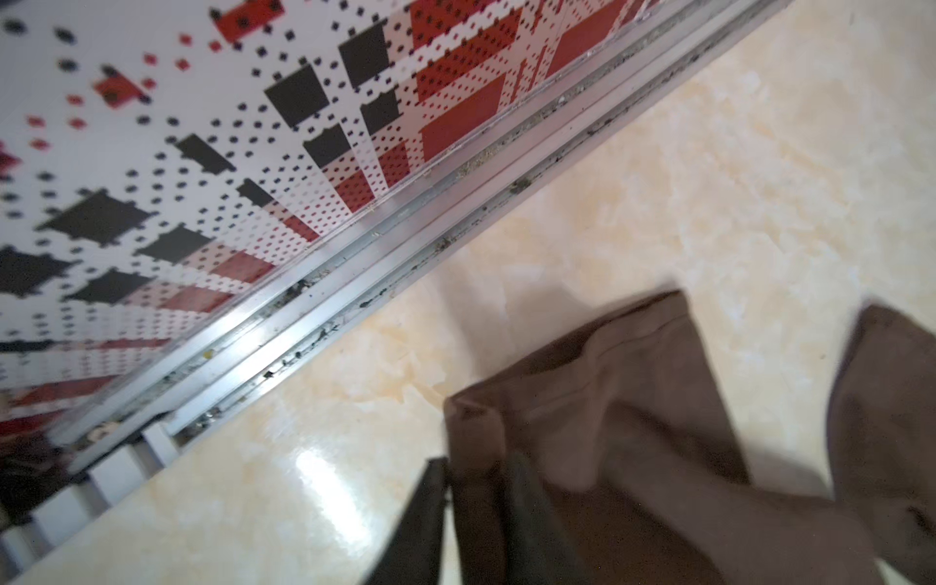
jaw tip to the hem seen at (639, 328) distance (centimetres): 13.0
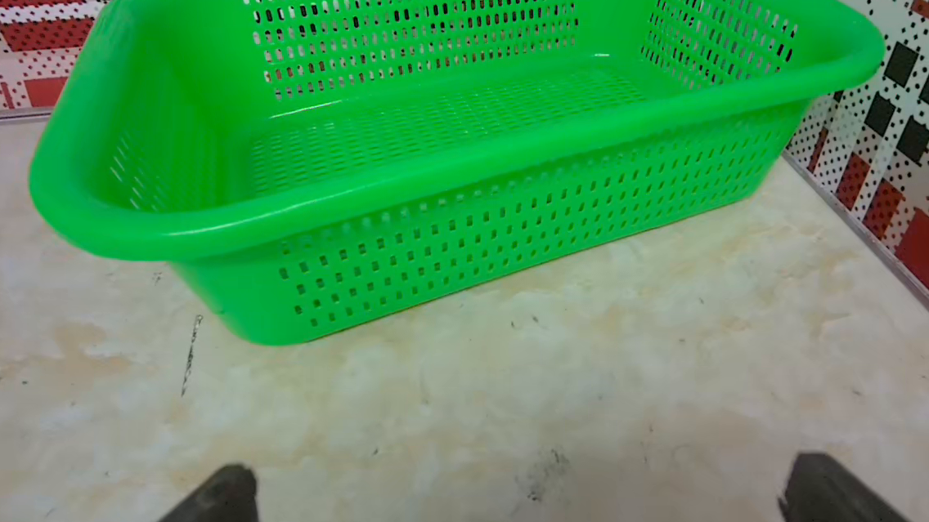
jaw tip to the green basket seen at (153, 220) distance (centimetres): 14.5
